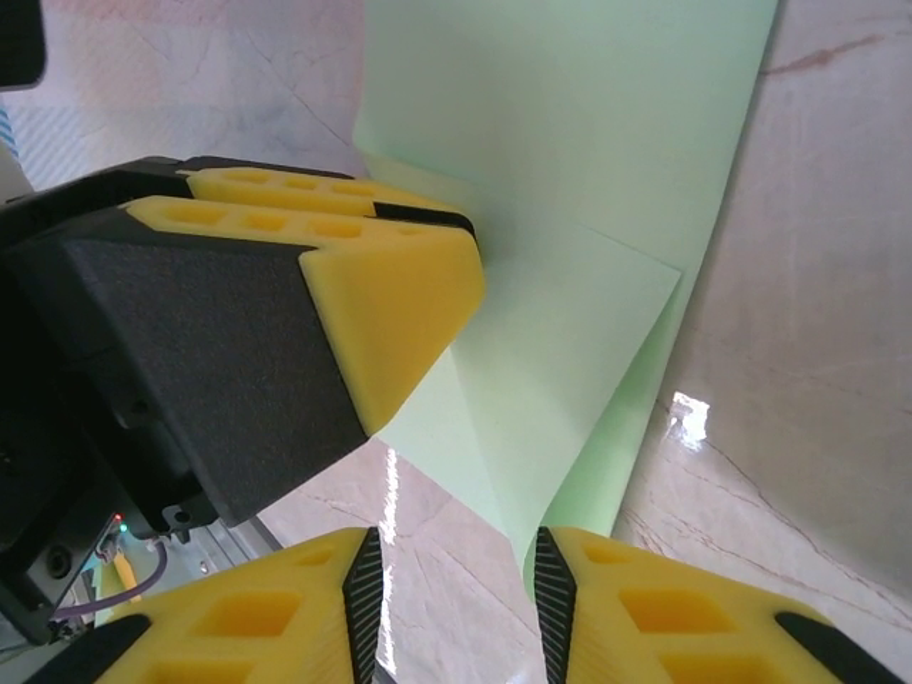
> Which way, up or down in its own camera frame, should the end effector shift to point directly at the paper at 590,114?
up
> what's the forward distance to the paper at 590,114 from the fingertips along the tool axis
roughly 40 millimetres
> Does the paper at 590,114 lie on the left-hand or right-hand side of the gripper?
right
